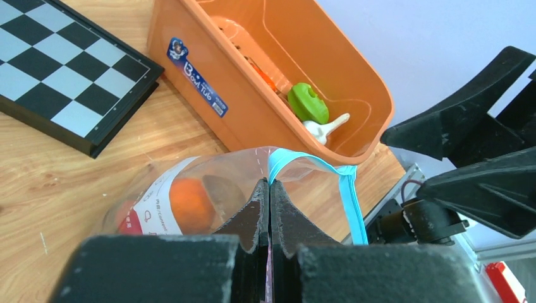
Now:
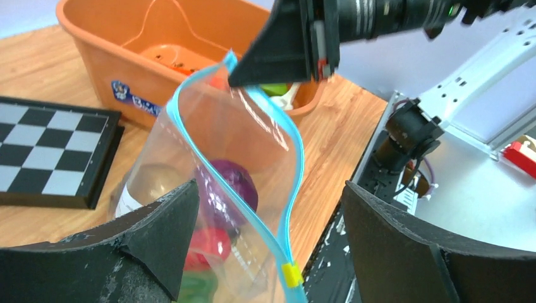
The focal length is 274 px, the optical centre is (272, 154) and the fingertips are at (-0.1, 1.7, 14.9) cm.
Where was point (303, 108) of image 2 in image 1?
[350, 159]
